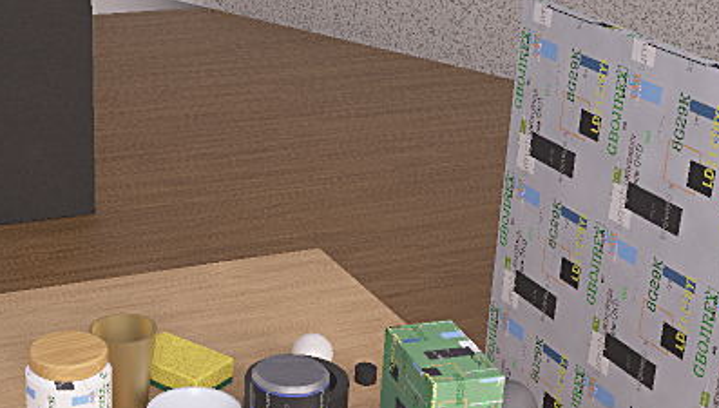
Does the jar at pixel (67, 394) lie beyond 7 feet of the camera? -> No.
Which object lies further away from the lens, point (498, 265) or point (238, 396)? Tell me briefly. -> The farther one is point (498, 265).
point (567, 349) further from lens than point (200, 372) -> Yes.
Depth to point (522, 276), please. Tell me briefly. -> I'd say 5.7 feet.
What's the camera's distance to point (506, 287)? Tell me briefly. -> Point (506, 287) sits about 5.8 feet away.
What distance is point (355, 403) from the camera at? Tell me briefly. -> It's about 4.2 feet away.
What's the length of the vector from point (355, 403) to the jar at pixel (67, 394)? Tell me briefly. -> That's roughly 1.2 feet.
